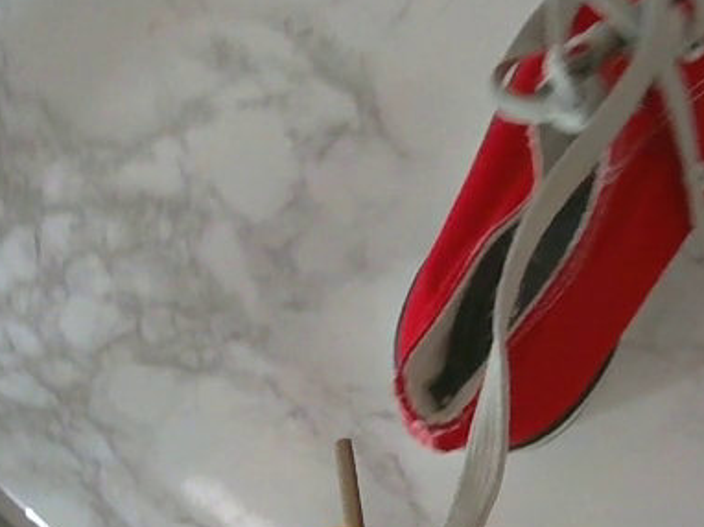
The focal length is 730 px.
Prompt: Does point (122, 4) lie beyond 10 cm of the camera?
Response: Yes.

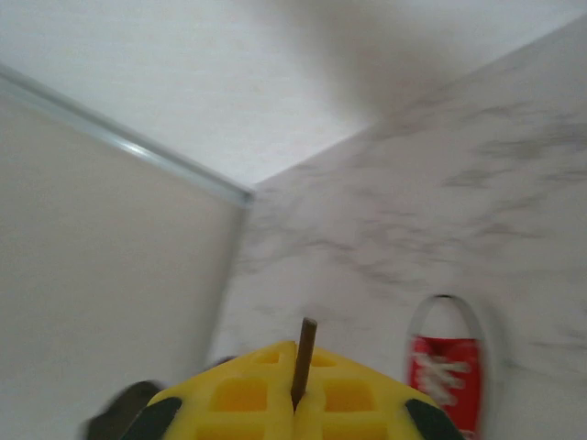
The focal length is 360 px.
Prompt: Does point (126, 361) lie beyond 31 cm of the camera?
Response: Yes.

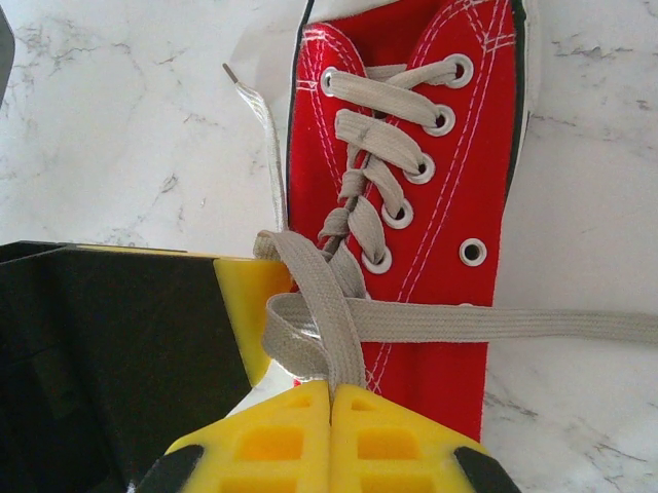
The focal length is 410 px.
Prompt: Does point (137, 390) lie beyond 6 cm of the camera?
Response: Yes.

